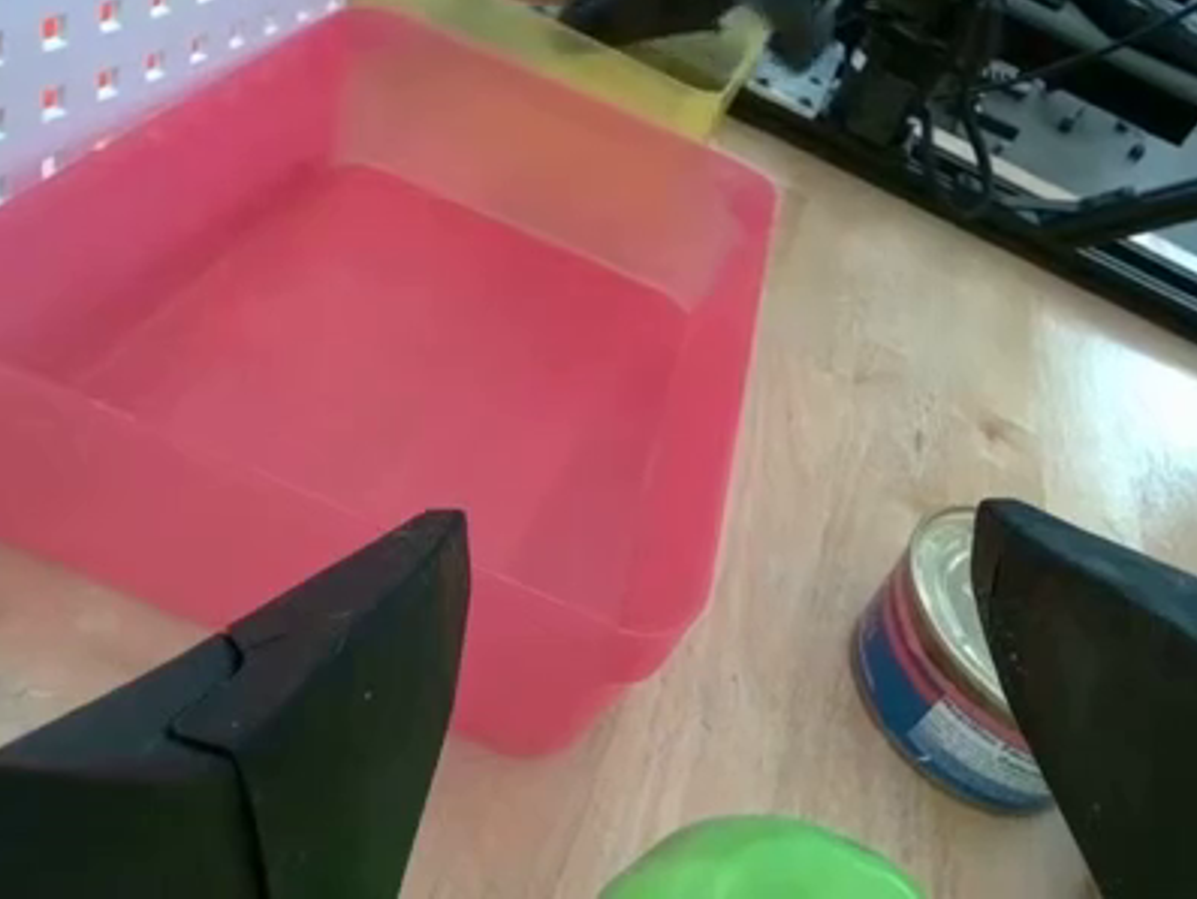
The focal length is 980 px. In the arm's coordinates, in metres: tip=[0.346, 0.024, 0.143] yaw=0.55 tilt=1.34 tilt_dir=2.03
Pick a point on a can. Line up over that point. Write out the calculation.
Can: pixel (957, 659)
Spot straight below the gripper: below the picture
Offset right in the picture ≈ 0.123 m
Offset up in the picture ≈ 0.093 m
Picture right, in the arm's axes = (cos(yaw), sin(yaw)) = (cos(0.55), sin(0.55)) = (0.853, 0.523)
Picture up, in the arm's axes = (-sin(yaw), cos(yaw)) = (-0.523, 0.853)
Move = offset right × picture right + offset up × picture up = 0.123 × (0.853, 0.523) + 0.093 × (-0.523, 0.853) = (0.056, 0.144) m
Target = tip + move = (0.346, 0.024) + (0.056, 0.144) = (0.402, 0.168) m
Length of the move = √(0.056² + 0.144²) = 0.155 m
Lined up before the move (within 0.02 m)? 0.155 ≥ 0.02, so no
